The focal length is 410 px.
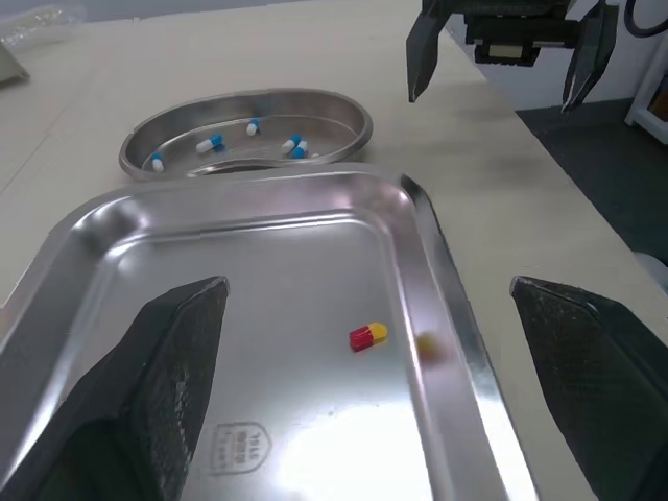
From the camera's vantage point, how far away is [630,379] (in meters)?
0.063

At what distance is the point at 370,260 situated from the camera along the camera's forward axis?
0.737 feet

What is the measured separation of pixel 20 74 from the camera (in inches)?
17.22

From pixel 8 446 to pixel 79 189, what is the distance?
188 mm

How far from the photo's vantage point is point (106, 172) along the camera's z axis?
30.3 centimetres

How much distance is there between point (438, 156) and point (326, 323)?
15.5 cm

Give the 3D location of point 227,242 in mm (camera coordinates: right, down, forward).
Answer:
(-67, -6, 243)

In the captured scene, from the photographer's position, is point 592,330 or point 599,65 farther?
point 599,65

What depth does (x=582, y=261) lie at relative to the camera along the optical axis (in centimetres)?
21.5

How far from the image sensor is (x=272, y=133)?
319 millimetres

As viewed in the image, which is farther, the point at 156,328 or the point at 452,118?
the point at 452,118

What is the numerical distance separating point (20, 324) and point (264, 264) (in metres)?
0.117

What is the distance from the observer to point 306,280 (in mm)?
219

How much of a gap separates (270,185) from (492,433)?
175mm

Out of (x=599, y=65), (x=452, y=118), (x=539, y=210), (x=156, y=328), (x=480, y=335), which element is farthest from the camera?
(x=452, y=118)

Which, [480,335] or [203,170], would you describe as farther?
[203,170]

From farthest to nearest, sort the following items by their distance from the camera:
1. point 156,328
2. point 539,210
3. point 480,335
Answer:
point 539,210 → point 480,335 → point 156,328

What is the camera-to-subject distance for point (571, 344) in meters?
0.078

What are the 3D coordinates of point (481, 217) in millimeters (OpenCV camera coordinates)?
(84, -20, 242)

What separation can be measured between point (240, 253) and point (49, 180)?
0.184 metres

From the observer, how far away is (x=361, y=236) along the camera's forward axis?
0.776ft

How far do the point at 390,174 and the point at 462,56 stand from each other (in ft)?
0.782

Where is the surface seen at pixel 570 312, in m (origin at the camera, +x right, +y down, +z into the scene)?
(0.045, 0.012, 0.079)
